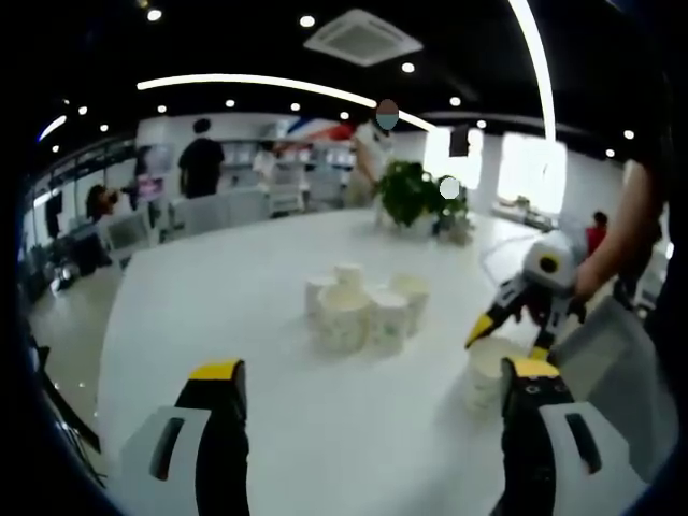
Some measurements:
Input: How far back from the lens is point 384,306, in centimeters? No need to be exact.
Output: 30 cm.
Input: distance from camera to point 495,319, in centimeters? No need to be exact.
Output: 24 cm.
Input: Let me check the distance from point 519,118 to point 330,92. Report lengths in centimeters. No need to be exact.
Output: 361 cm.
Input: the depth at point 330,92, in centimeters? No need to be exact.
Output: 322 cm.
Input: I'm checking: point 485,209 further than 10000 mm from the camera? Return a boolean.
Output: False
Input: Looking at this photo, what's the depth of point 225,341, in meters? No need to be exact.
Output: 0.30 m.
